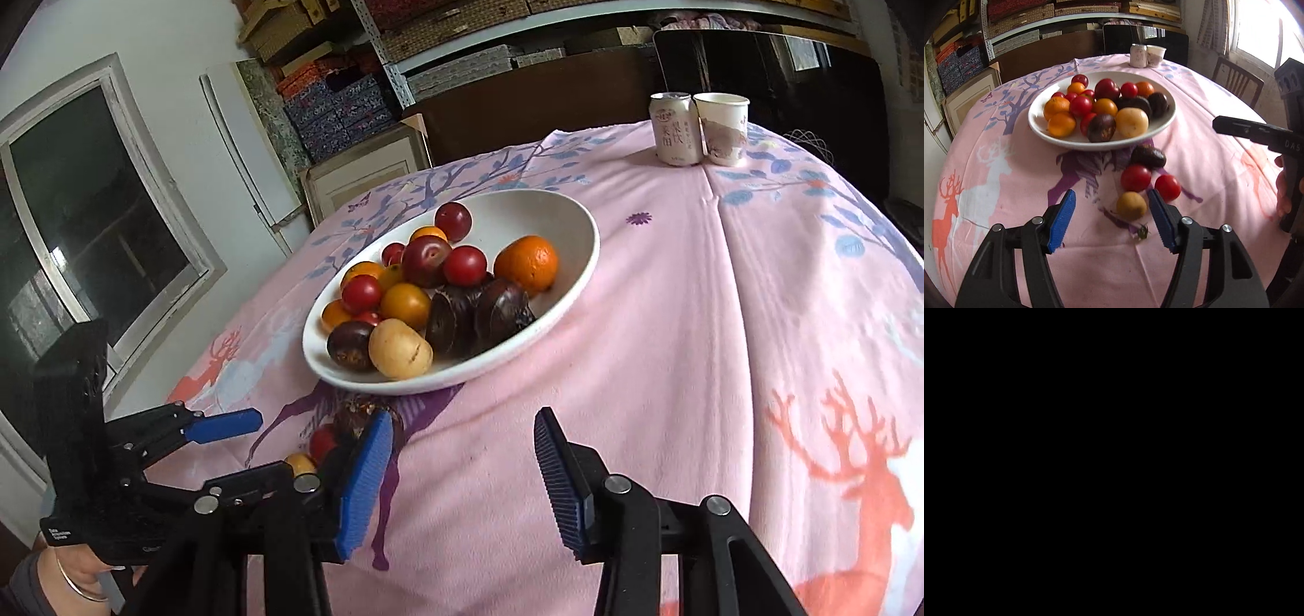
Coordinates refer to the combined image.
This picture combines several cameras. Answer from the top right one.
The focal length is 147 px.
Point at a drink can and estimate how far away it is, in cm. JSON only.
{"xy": [1138, 56], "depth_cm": 42.3}
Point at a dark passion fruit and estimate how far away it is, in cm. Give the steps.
Position in the image: (1147, 155)
Endpoints: (1146, 167), (1151, 145)
Size in pixels = sqrt((1151 - 1146)^2 + (167 - 145)^2) = 23 px
Actual size: about 2.5 cm
Depth = focal length * actual size / size in pixels = 147 * 2.5 / 23 = 16.0 cm
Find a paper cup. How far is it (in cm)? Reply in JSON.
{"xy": [1155, 56], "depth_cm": 42.5}
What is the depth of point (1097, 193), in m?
0.157
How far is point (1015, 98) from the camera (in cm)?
33.2
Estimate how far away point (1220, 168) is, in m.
0.171
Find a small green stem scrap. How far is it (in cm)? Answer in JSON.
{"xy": [1142, 232], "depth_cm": 12.5}
